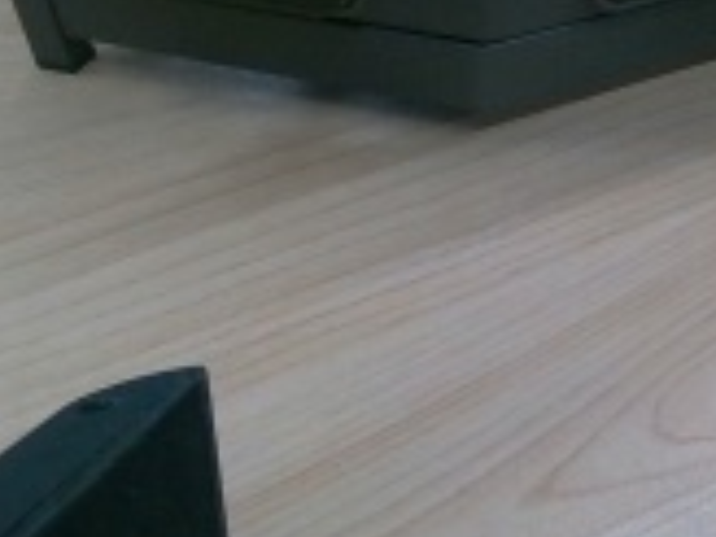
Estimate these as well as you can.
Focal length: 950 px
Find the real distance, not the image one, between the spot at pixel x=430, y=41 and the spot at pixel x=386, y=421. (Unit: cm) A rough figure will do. ~10 centimetres.
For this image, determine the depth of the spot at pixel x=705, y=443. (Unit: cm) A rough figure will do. ~17 centimetres.
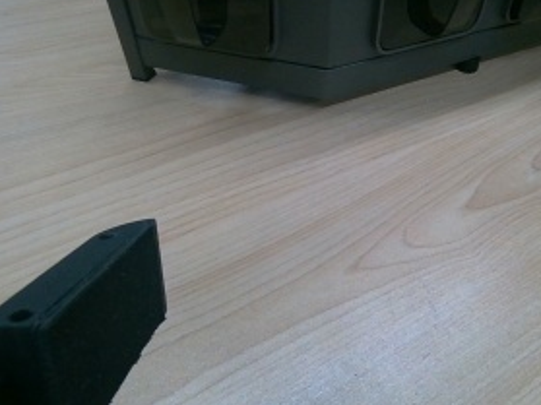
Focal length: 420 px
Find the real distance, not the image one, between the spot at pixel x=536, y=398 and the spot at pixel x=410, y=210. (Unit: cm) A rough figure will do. ~9 centimetres.
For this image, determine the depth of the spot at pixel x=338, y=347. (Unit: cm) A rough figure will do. ~15 centimetres.
